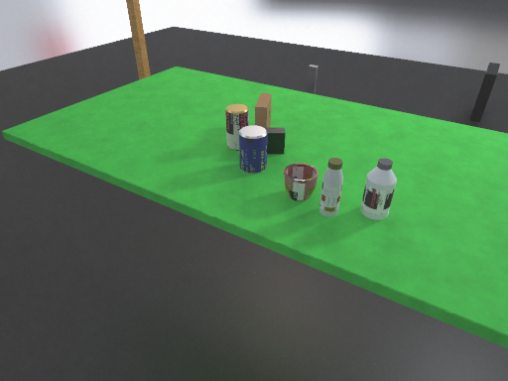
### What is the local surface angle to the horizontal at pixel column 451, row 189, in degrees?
0

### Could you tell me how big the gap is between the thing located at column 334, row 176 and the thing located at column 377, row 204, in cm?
5.3

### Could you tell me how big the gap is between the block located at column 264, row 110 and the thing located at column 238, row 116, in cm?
3.6

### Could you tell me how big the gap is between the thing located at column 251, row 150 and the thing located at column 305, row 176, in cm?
9.8

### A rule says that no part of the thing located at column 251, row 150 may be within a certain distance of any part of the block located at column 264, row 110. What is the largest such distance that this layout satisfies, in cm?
13.3

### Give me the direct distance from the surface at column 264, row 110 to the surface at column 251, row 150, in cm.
20.9

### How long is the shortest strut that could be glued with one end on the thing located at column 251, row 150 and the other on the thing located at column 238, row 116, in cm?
6.4

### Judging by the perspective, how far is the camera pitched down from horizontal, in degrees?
34

